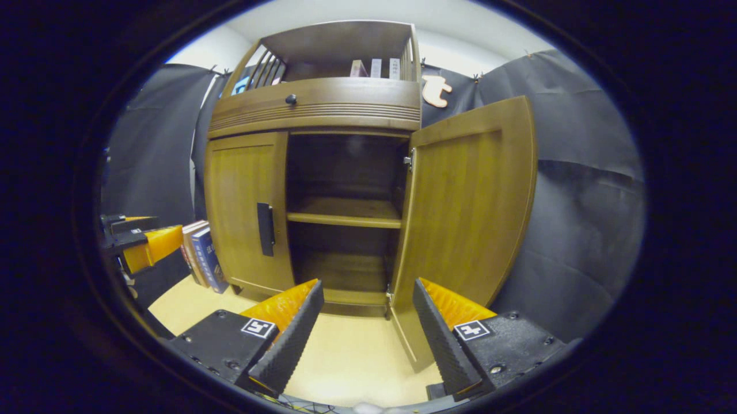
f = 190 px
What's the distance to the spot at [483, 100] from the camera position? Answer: approx. 78.9 cm
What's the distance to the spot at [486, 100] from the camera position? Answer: approx. 76.1 cm
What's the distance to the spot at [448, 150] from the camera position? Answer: approx. 22.4 cm
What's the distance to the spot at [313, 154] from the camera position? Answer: approx. 69.6 cm
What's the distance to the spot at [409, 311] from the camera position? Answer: approx. 33.8 cm
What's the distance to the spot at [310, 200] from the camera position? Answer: approx. 56.9 cm
